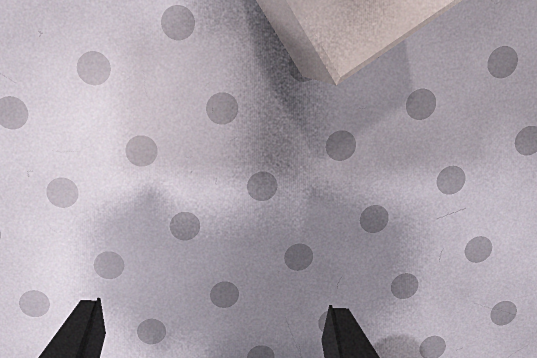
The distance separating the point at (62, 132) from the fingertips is 3.3 inches.
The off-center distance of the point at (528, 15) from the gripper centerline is 3.9 inches to the right.
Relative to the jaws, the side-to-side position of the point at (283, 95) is 0.8 inches to the right.
